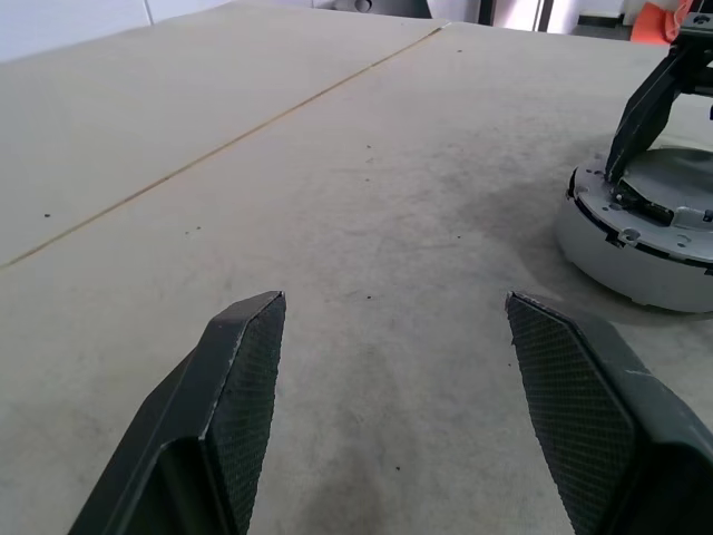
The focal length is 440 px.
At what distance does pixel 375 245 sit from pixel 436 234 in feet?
0.10

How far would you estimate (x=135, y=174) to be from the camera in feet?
0.88

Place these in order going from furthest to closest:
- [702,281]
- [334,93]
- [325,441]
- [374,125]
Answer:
[334,93] → [374,125] → [702,281] → [325,441]

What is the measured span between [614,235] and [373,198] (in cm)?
12.1

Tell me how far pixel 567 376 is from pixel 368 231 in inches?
6.18

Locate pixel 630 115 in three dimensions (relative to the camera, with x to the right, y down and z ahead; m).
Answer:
(0.130, -0.076, 0.205)

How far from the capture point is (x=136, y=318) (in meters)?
0.18

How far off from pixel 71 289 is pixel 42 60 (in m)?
0.42

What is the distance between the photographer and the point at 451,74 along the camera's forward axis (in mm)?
410

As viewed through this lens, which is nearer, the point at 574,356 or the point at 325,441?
the point at 574,356

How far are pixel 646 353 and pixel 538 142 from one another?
182mm

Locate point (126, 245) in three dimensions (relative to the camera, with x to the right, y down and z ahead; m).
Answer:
(-0.114, -0.014, 0.216)

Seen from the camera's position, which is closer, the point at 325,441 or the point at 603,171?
the point at 325,441

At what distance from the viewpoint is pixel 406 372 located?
0.514 ft

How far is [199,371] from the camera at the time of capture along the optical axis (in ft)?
0.22

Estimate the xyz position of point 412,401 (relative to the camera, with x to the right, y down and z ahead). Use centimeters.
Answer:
(1.9, 4.3, 14.8)

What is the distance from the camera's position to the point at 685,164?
201 mm

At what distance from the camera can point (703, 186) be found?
0.18 meters

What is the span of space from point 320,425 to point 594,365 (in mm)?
96

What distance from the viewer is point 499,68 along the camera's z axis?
0.42 m

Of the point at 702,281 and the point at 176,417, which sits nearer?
the point at 176,417

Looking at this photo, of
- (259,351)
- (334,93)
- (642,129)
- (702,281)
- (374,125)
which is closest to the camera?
(259,351)

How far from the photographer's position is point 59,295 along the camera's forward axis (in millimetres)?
188
